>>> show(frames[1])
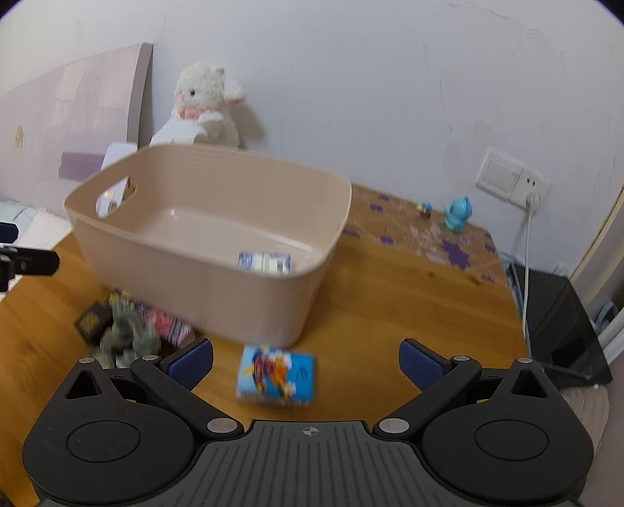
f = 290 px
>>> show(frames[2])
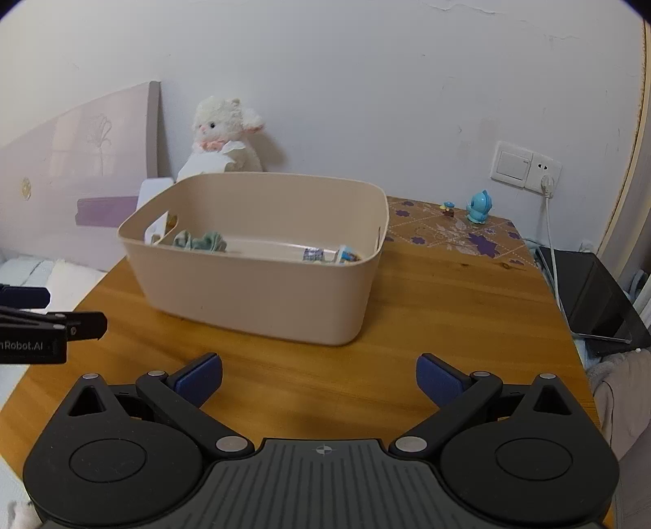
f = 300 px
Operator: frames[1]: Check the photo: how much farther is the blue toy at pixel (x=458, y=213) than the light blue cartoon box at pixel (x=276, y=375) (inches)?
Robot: 10.6
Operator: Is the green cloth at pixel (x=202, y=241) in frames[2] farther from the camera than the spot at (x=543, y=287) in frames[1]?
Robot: no
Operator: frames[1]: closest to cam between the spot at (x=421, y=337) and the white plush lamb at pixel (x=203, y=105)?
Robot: spot at (x=421, y=337)
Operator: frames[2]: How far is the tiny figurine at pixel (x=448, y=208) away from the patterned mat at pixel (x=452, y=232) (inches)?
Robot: 3.0
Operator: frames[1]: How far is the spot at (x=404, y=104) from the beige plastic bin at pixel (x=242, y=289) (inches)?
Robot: 19.0
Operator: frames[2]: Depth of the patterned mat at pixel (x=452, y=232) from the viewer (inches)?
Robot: 21.3
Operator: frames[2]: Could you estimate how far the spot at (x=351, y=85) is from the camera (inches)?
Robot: 20.3
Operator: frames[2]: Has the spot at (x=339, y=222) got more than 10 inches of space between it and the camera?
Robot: yes
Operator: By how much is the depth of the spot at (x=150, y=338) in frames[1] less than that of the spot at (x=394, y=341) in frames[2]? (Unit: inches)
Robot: 4.4
